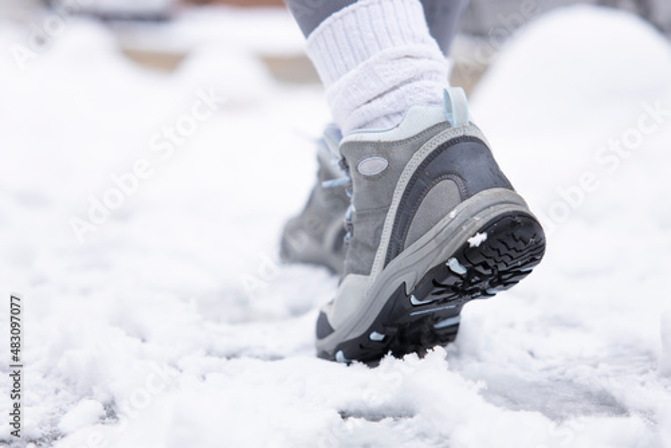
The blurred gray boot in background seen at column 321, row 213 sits 1.049 m from the camera.
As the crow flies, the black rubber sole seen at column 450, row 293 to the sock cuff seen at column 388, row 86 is 0.175 m.
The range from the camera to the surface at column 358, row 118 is 0.730 m.
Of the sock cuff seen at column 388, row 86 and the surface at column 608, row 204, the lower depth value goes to the sock cuff seen at column 388, row 86.
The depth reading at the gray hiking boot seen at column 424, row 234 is 0.681 m.
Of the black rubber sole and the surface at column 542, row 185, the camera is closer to the black rubber sole.
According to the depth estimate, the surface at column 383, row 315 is 0.711 m from the camera.
